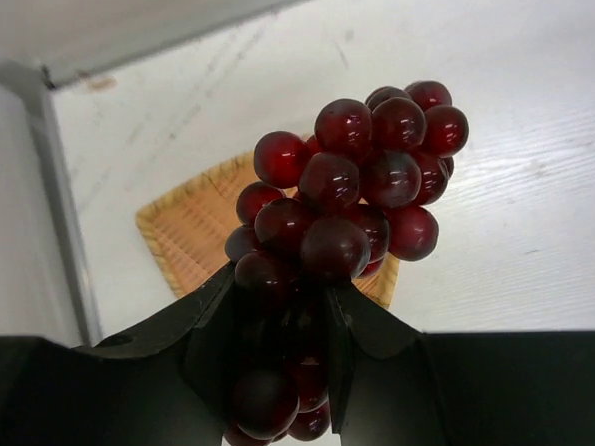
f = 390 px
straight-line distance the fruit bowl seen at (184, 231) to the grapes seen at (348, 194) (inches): 9.3
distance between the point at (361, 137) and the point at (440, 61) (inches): 9.8
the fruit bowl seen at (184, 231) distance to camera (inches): 13.3
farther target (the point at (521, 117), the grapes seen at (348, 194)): point at (521, 117)
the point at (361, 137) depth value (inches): 5.3
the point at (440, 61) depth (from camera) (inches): 13.2
